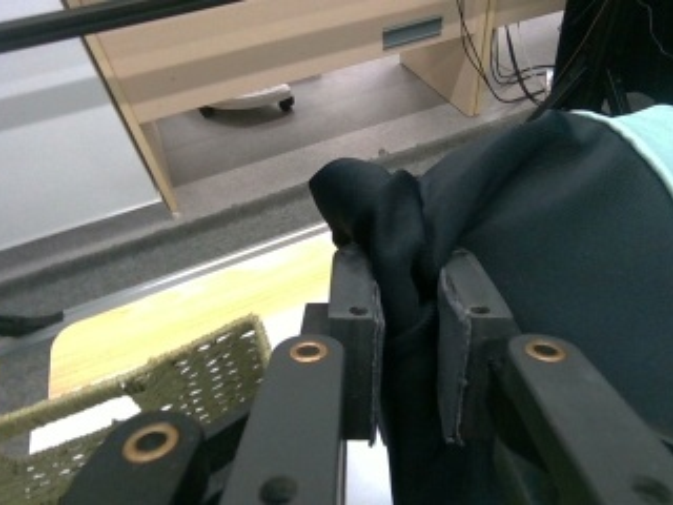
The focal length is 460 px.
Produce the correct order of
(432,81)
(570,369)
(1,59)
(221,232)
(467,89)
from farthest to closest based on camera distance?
(432,81), (467,89), (221,232), (1,59), (570,369)

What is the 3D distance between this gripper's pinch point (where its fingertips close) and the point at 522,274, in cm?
3.5

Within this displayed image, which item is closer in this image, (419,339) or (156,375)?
(419,339)

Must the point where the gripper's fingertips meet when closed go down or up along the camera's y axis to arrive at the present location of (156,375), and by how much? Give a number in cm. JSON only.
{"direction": "down", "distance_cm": 7.0}

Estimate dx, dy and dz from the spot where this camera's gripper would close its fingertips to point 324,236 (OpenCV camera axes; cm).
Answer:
(-2.7, -2.6, 41.7)

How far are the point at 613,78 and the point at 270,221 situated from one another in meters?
1.11

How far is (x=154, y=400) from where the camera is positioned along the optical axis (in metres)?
0.30

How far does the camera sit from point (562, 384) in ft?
0.20

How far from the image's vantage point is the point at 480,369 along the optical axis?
0.250ft

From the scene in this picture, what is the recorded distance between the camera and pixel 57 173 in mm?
1278

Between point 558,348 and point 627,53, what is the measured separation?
1413 mm

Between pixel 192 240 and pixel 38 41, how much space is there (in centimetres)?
71.4

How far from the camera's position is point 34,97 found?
1137 millimetres

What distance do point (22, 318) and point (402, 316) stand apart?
4.532ft

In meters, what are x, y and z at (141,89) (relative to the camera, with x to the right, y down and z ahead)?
(-0.530, -0.445, 1.260)

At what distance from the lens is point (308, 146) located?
1703 millimetres

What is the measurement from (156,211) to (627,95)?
1504 millimetres

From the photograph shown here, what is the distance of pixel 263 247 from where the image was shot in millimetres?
1373

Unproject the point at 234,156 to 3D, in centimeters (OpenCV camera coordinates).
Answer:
(-37.5, -35.4, 169.9)

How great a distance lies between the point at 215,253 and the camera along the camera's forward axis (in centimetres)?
137.8

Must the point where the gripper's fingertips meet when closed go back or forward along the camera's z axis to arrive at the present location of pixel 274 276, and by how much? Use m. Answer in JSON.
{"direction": "forward", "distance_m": 0.382}

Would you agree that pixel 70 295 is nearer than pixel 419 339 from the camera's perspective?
No

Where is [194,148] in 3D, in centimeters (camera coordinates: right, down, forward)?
(-54.2, -39.9, 176.8)

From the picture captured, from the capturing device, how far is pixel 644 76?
3.450ft

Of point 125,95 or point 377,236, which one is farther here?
point 125,95

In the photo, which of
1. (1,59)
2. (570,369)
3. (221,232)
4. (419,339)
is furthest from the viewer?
(221,232)

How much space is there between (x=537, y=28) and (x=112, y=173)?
5.965 ft
